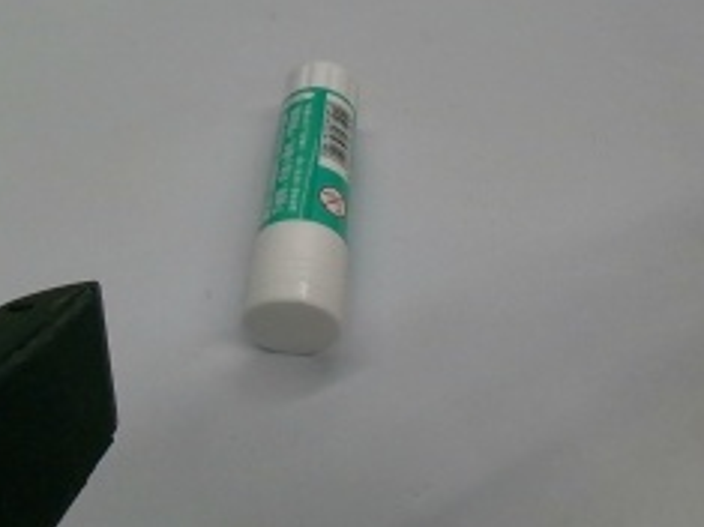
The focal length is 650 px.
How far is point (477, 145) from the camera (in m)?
0.235
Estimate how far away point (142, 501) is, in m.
0.147
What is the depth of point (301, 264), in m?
0.163
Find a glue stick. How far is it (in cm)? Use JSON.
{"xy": [298, 288], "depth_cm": 15.8}
